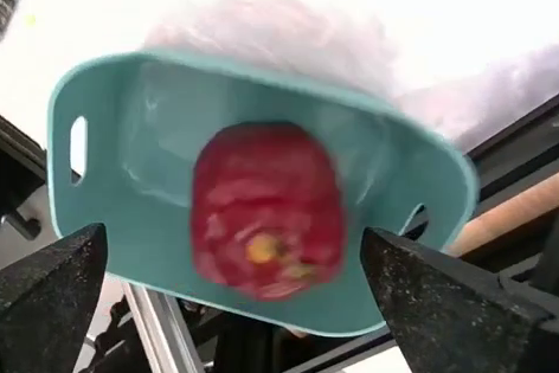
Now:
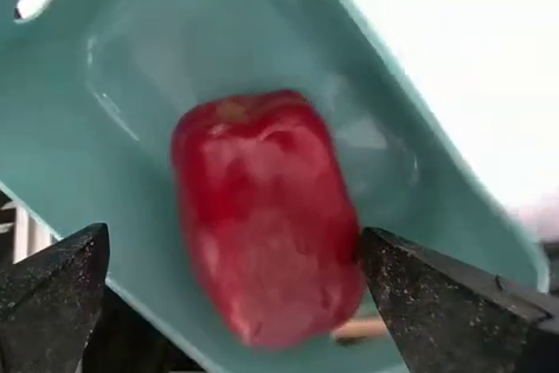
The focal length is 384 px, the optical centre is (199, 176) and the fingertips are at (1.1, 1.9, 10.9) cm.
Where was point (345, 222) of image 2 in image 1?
[331, 201]
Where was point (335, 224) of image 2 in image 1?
[322, 199]
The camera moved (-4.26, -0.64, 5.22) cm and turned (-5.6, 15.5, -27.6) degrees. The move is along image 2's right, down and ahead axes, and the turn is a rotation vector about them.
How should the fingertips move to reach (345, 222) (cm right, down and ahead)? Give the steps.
Match in image 1: (331, 201)
Lens distortion: small
With the camera's turn undone = (331, 201) rotated by (5.6, -15.5, 27.6) degrees = (209, 196)
Parallax in x = 209 − 345 = -136 px
Pixels from centre = 209 − 199 = 10 px
Depth = (focal length × move right − pixels from centre × move ahead) ÷ parallax = (384 × (-4.26) − 10 × 5.22) ÷ (-136) = (-1635.84 − 52.2) ÷ (-136) = -1688.04 ÷ (-136) = 12.4 cm
Right of the camera = (x − centre x) × depth ÷ focal length = (345 − 199) × 12.4 ÷ 384 = 4.7 cm
Down from the camera = (y − centre y) × depth ÷ focal length = (222 − 176) × 12.4 ÷ 384 = 1.5 cm
From the fingertips = (right, down, depth) − fingertips = (4.7, 1.5, 12.4) − (1.1, 1.9, 10.9) = (3.6, -0.4, 1.5) cm
Between the fingers? no
